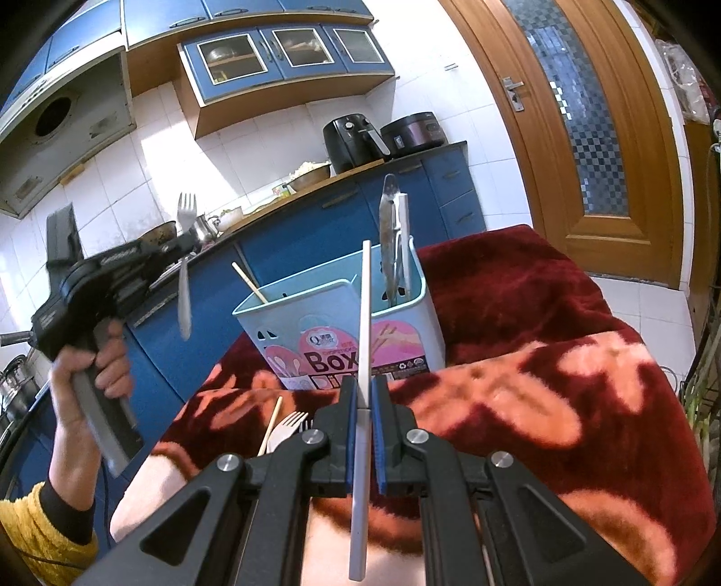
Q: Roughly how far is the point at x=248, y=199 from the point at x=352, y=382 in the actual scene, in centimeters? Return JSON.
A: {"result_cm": 126.5}
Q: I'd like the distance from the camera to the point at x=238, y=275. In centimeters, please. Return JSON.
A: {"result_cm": 70.1}
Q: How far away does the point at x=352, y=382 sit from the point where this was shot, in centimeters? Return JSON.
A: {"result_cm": 11.5}
